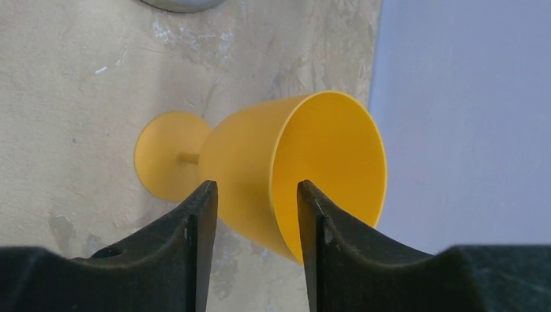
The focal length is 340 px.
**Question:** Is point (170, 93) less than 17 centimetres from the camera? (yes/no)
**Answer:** No

